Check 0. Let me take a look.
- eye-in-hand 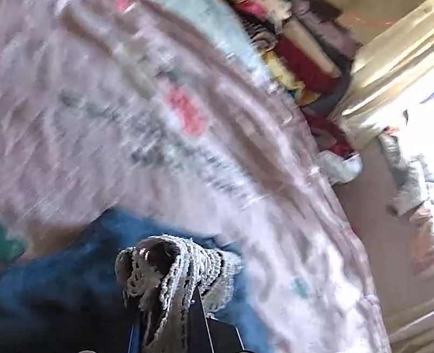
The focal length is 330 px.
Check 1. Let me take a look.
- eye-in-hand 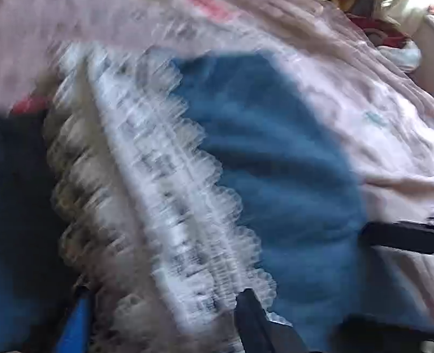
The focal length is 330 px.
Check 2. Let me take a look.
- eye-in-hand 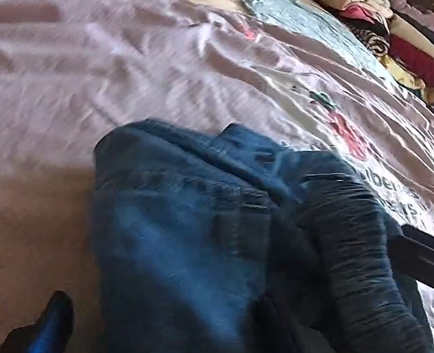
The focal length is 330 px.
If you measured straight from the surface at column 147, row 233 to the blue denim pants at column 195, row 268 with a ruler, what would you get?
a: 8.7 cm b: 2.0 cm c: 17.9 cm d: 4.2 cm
b
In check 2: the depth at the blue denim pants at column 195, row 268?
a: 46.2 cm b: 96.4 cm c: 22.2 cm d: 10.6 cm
d
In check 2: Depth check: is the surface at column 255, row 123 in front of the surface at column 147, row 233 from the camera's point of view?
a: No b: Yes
a
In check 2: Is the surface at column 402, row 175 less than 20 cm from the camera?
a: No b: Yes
a
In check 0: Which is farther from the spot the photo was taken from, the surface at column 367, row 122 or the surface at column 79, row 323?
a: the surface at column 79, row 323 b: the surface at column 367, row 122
b
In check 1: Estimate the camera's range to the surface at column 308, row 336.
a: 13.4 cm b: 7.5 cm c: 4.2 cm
a
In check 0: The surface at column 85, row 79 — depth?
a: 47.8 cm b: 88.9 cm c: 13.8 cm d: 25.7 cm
d
